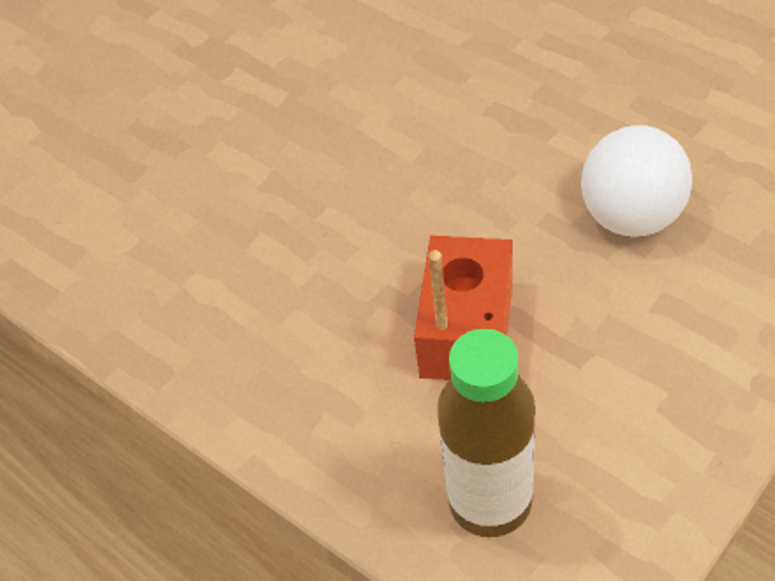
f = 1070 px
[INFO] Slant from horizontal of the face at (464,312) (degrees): 0 deg
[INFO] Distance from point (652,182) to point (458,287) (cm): 12.8 centimeters
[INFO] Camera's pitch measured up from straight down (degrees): 37 deg
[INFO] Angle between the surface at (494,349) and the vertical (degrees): 90 deg
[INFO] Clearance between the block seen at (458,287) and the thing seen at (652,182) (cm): 5.8 centimeters
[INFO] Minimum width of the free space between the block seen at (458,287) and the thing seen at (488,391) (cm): 5.1 centimeters
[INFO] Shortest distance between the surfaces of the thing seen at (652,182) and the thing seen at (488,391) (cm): 16.1 centimeters
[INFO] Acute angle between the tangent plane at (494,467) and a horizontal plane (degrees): 90 deg
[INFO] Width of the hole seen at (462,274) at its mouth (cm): 2.4 centimeters
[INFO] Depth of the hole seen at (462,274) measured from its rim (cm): 1.8 centimeters
